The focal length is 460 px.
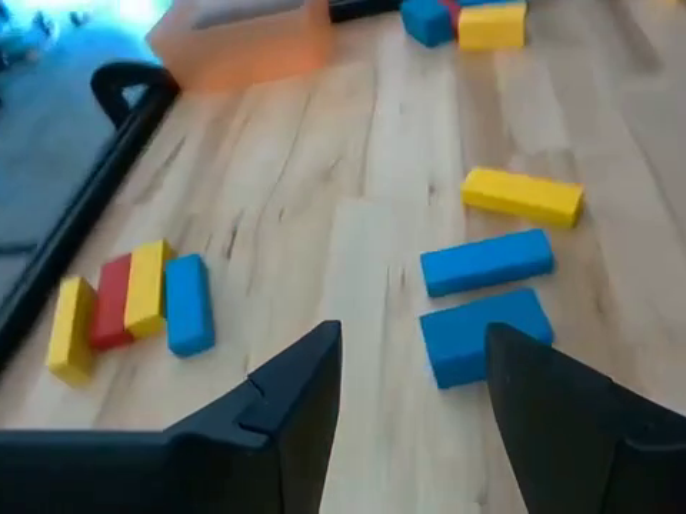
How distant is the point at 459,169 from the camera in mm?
346

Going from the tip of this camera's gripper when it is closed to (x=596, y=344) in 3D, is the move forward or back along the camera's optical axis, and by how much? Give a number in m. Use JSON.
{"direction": "forward", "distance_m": 0.124}

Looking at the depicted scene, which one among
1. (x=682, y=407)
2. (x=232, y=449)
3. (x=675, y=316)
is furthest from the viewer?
(x=675, y=316)

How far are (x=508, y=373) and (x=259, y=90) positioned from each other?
1.608ft

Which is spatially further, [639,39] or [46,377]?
[639,39]

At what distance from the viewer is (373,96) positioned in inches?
17.52

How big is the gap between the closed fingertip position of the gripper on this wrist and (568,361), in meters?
0.037

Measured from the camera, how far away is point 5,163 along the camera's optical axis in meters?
2.568

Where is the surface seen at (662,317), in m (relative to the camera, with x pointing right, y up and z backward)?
(0.168, -0.032, -0.231)

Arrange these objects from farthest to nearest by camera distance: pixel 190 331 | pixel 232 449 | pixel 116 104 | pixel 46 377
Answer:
pixel 116 104, pixel 46 377, pixel 190 331, pixel 232 449

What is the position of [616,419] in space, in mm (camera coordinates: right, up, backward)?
(36, -22, -59)

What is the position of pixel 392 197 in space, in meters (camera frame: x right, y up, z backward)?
(0.037, 0.044, -0.347)

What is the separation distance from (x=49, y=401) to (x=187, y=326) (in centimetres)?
10.5

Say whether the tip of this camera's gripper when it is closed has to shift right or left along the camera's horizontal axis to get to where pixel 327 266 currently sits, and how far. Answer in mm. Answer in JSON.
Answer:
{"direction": "left", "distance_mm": 27}

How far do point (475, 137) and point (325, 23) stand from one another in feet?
0.863

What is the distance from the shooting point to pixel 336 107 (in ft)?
1.473

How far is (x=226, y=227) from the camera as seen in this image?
377 millimetres

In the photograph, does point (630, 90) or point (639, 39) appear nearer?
point (630, 90)

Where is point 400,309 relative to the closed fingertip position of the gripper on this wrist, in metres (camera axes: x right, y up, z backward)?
(0.018, -0.012, -0.173)

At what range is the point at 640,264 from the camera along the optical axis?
0.254 metres

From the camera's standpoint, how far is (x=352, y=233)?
1.098ft

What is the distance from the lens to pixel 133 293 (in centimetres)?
33.3

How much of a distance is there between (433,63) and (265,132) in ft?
0.590

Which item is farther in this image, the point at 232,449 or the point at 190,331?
the point at 190,331

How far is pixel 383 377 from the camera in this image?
0.837 feet

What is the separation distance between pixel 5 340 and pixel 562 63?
499 millimetres

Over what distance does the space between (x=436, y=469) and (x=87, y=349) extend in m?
0.241
